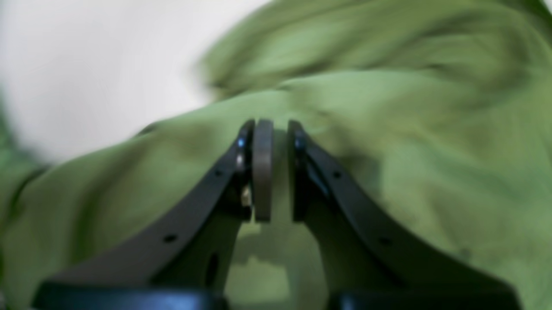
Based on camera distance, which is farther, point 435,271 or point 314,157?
point 314,157

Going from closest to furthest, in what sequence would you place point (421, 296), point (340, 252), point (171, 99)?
point (421, 296), point (340, 252), point (171, 99)

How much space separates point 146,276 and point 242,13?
0.623 ft

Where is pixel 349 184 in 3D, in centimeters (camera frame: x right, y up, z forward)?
(2.4, -0.9, 7.7)

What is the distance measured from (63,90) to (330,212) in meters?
0.281

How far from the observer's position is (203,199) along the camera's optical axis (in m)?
0.071

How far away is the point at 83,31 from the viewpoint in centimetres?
21.6

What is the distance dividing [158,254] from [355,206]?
2.02 inches

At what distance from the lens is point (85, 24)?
215 mm

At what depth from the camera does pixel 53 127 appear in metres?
0.231

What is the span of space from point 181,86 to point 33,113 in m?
0.171

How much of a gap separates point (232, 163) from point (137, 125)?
16.5 centimetres

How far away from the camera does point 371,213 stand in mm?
65

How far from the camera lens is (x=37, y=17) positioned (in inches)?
8.82

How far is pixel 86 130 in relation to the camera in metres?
0.223

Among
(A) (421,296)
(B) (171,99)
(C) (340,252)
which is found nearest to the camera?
(A) (421,296)

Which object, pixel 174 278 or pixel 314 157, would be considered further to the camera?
pixel 314 157

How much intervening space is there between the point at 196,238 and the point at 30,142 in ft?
0.972

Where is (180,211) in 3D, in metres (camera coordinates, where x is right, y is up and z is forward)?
(-0.027, -0.016, 0.066)

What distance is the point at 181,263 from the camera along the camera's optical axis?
53 millimetres

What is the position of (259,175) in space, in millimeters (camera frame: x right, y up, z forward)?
(-6, -8, 91)

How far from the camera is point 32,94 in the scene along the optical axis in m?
0.234
